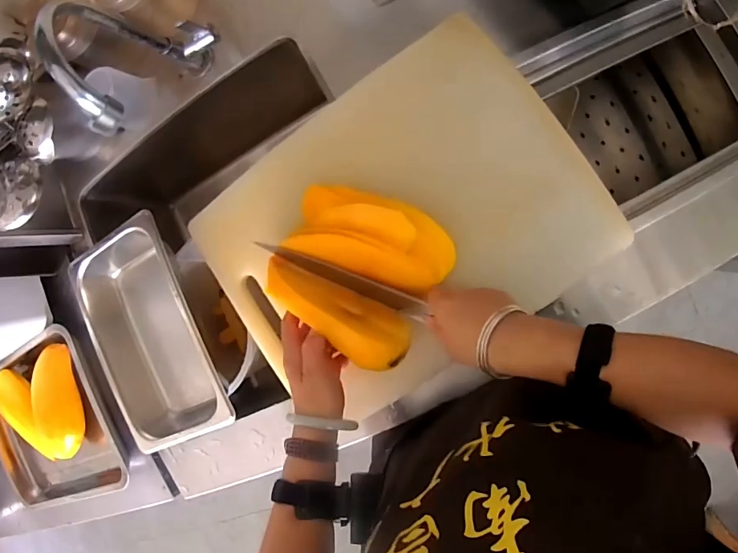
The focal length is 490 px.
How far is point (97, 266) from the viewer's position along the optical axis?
58.7cm

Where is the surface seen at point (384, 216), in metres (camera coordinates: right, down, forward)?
(0.015, -0.056, 0.459)

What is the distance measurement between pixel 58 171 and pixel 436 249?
0.554m

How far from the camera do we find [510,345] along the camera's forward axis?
0.381 m

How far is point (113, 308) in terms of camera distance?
0.581 metres

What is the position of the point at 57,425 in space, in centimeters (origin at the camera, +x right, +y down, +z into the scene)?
(-45.8, 21.9, 59.7)

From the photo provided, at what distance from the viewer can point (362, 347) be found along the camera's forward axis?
439 millimetres

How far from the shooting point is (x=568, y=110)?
0.663 metres

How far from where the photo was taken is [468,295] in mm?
417

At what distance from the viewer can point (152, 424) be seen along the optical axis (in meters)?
0.561

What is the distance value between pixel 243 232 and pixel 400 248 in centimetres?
18.8

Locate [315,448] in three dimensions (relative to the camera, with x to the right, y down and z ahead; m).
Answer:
(-0.048, 0.158, 0.430)

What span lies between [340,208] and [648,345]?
0.307m

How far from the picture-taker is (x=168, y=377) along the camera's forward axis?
0.603m

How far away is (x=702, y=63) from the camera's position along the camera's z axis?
50.3 centimetres
